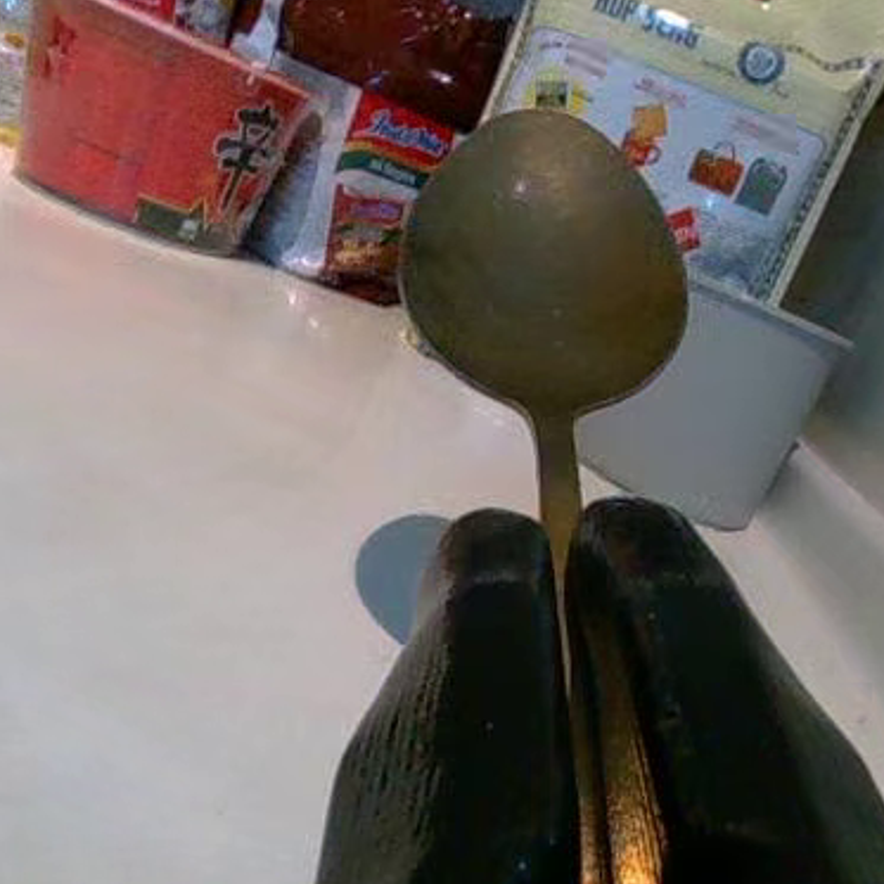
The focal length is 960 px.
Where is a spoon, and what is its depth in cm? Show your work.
Location: (543, 280)
Edges: (473, 383), (682, 270)
Size in the image = sqrt((682 - 473)^2 + (383 - 270)^2) = 238 px
Real size: about 3.4 cm
Distance = focal length * real size / size in the image = 960 * 3.4 / 238 = 13.7 cm
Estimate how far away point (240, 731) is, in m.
0.132
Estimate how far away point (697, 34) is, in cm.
38.4
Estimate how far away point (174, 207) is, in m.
0.422
